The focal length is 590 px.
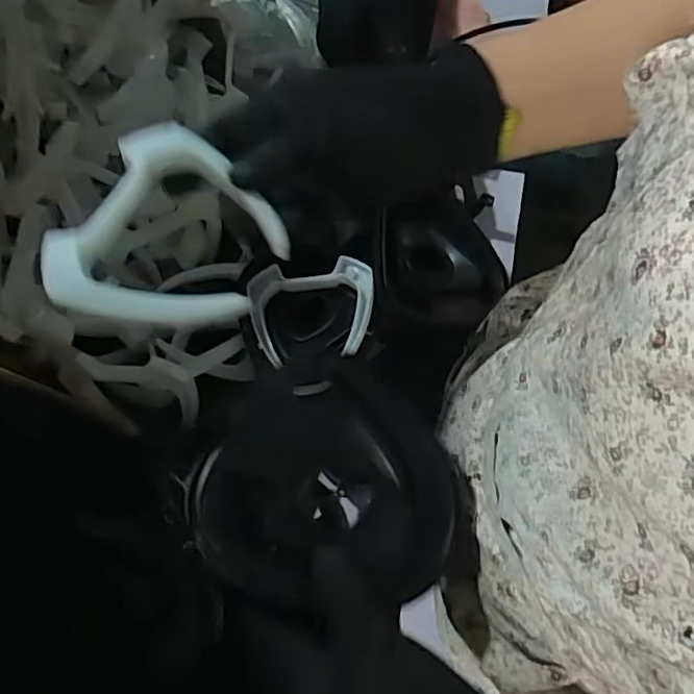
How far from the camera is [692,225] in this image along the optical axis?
0.184m

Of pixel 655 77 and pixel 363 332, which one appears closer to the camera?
pixel 655 77

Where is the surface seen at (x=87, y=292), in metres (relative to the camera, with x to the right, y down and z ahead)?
(-0.119, -0.025, 0.269)

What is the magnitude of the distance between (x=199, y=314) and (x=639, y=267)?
0.180 meters

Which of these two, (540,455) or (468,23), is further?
(468,23)

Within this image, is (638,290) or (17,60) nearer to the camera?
(638,290)

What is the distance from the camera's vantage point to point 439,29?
2.246ft

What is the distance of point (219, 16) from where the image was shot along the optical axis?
0.540 metres

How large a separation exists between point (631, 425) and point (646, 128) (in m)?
0.120

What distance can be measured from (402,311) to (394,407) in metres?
0.083

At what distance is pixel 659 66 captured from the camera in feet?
0.719

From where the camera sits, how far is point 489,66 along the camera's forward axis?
11.94 inches

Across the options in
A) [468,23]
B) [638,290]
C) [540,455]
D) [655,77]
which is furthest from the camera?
[468,23]

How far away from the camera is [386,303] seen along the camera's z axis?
50.0cm

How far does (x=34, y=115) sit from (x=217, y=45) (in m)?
0.205

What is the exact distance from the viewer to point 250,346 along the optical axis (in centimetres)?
51.5

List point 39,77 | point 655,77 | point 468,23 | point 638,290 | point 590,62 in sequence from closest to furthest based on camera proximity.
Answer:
point 638,290 → point 655,77 → point 590,62 → point 39,77 → point 468,23

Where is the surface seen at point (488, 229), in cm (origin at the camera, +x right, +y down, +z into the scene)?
(15.3, -12.7, 63.7)

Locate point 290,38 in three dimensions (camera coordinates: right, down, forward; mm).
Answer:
(-66, -357, 681)

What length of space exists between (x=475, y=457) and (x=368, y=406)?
0.148 m

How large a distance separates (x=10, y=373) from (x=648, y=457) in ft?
1.504

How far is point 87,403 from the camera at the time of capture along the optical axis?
1.628 feet

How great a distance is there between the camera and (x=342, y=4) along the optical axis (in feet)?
2.060
